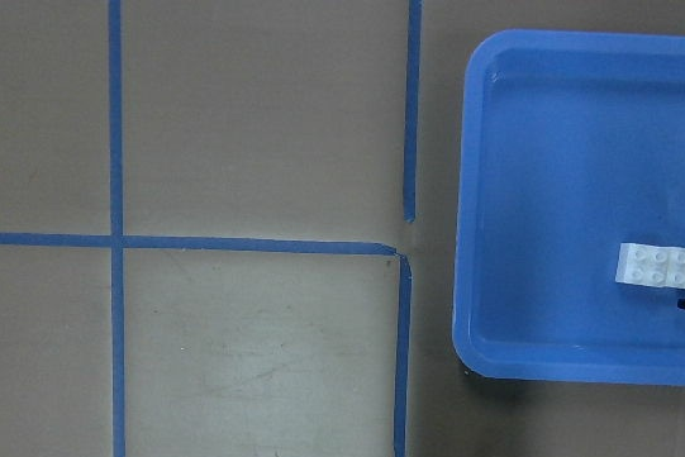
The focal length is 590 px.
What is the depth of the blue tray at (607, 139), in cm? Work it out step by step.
True size ≈ 26.4 cm
Opposite edges: (614, 382), (631, 35)
Apparent size = sqrt((631 - 614)^2 + (382 - 35)^2) = 347 px
Distance = focal length * true size / apparent size = 590 * 26.4 / 347 = 44.9 cm
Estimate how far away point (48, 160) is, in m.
0.480
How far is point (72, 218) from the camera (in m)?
0.485
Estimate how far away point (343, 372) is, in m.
0.496
